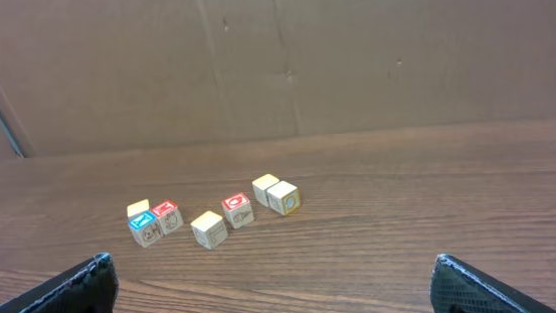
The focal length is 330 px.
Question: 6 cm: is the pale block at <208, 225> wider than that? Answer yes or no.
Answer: no

